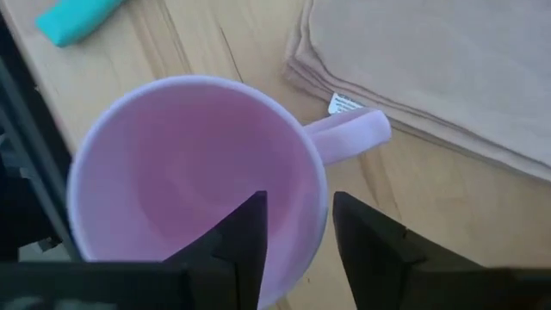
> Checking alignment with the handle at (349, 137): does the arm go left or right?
Pretty sure it's right.
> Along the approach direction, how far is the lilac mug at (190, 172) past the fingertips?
That'd be 4.0 cm.
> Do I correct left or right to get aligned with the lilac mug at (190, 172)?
Should be left.
